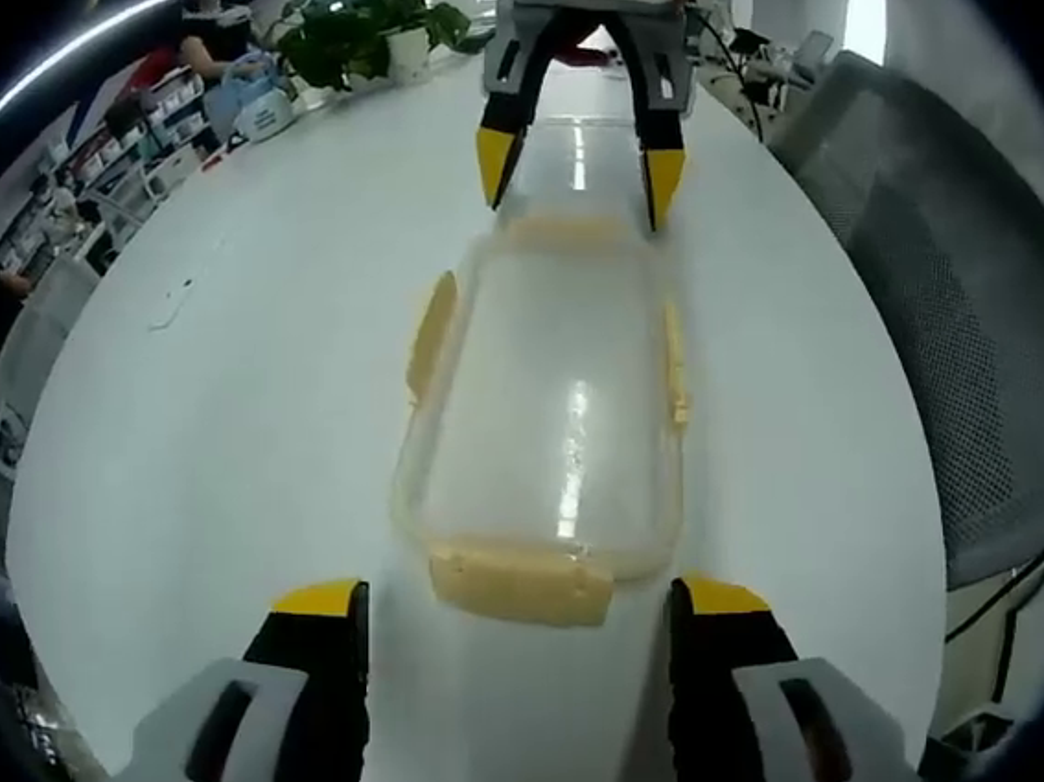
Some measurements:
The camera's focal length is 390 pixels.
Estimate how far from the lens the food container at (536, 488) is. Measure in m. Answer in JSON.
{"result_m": 0.148}
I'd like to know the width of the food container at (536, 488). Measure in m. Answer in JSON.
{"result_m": 0.116}
